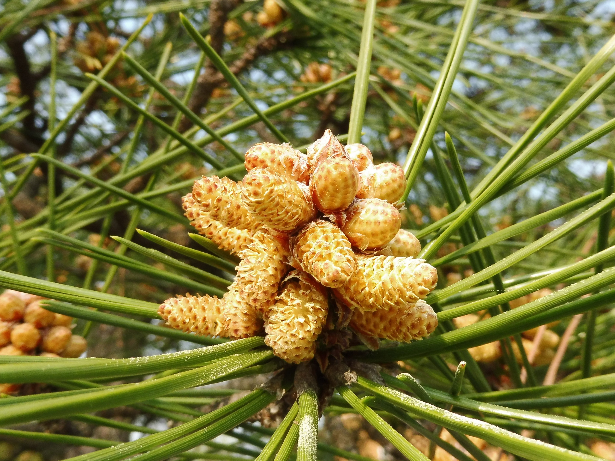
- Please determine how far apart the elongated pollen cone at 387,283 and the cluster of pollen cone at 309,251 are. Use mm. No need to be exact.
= 12
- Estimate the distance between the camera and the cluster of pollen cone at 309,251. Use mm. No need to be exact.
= 85
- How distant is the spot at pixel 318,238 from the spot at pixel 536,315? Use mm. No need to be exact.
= 29
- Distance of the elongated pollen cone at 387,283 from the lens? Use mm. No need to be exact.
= 80
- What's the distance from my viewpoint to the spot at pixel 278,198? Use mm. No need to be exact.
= 82
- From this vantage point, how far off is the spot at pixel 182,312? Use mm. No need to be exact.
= 90
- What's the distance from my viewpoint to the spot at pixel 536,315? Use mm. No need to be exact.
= 77
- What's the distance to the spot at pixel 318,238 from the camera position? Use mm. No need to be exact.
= 85
